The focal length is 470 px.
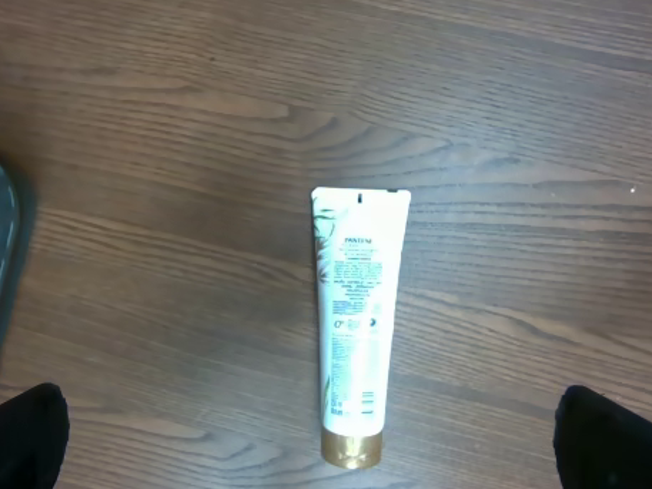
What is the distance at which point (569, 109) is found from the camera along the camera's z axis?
36.9 centimetres

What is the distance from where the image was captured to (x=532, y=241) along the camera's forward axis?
0.38 metres

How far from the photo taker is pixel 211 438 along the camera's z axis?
1.315 ft

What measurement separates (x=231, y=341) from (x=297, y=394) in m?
0.07

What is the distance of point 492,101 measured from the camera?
370 mm

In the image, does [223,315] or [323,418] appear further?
[223,315]

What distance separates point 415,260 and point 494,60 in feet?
0.55

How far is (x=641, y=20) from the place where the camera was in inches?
14.24

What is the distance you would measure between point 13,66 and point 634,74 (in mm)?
500

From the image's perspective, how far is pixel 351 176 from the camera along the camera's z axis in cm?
37.7

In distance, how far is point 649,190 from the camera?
1.222 ft

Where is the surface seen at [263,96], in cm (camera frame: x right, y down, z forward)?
(-5.1, -12.0, 37.3)

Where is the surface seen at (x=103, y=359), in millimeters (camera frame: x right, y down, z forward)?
(-196, 102, 397)

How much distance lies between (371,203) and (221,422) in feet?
0.75

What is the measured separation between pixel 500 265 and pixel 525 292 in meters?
0.03

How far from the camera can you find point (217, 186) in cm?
38.1

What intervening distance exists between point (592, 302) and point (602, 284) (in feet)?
0.06

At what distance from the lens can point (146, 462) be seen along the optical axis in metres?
0.41

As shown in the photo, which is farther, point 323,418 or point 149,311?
point 149,311

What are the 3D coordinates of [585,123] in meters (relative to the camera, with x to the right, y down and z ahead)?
(0.202, -0.095, 0.369)
